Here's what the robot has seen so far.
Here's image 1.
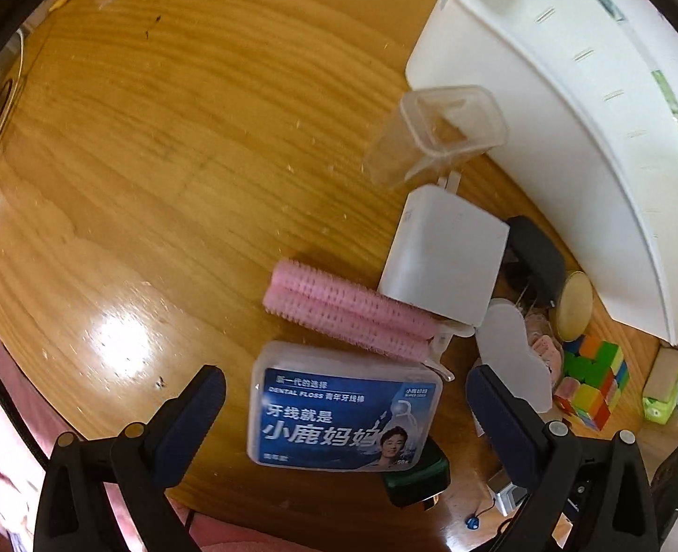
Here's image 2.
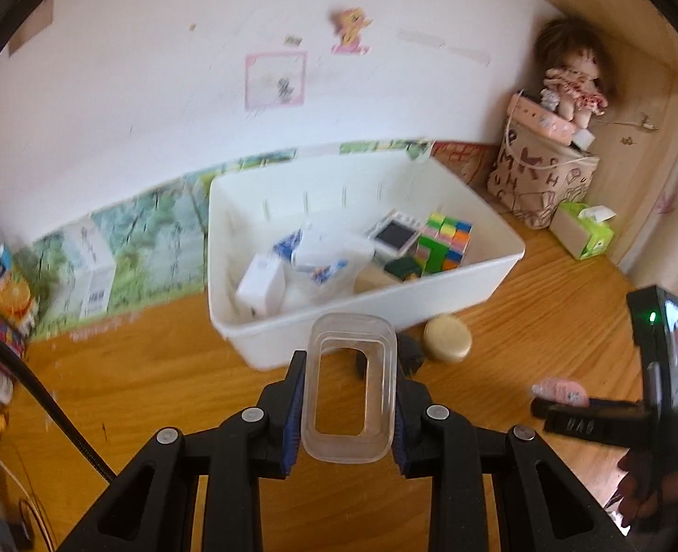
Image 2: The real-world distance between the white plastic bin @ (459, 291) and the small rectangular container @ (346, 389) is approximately 14 centimetres.
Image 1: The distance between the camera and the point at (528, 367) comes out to 13 centimetres.
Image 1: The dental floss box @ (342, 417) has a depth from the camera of 12 centimetres.
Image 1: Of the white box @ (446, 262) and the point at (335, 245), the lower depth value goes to the white box @ (446, 262).
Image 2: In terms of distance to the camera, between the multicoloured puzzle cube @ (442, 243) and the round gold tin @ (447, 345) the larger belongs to the multicoloured puzzle cube.
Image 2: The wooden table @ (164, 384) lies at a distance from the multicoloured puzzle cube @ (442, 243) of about 34 centimetres.
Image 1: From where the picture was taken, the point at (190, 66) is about 13 centimetres away.
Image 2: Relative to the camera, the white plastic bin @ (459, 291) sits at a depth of 27 centimetres.
